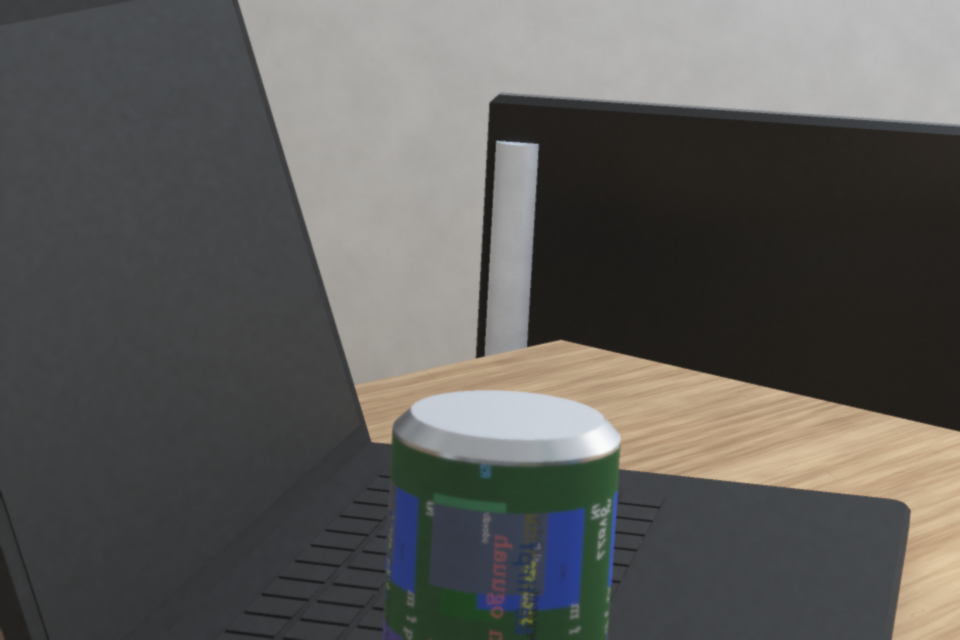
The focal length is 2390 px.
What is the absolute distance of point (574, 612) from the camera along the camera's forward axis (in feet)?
1.79

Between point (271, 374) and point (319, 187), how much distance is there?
5.869ft

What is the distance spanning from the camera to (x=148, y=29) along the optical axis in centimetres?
86.4

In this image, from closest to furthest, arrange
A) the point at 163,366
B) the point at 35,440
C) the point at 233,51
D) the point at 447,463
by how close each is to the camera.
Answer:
the point at 447,463 → the point at 35,440 → the point at 163,366 → the point at 233,51

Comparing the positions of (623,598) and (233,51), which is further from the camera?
(233,51)

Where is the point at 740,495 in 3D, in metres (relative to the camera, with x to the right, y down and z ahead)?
(0.102, 0.069, 0.940)

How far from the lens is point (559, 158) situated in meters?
1.56

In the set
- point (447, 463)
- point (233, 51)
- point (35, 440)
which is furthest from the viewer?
point (233, 51)

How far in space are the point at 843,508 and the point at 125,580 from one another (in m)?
0.32

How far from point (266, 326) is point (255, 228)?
0.04 metres

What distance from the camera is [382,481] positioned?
93.0cm

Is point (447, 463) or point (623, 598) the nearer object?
point (447, 463)

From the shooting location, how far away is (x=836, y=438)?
108.3 cm

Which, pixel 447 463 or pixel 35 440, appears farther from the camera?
pixel 35 440

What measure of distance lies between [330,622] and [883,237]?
33.35 inches

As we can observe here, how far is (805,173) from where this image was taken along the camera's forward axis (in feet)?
5.06

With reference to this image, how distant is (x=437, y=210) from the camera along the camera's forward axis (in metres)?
2.66

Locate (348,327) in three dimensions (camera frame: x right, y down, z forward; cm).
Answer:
(-14.9, 0.8, 270.4)

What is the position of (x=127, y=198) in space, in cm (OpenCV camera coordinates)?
(-11.9, -4.1, 80.8)

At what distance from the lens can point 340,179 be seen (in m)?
2.67

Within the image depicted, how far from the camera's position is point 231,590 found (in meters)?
0.80

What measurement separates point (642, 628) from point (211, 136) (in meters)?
0.26

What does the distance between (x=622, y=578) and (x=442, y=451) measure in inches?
12.08
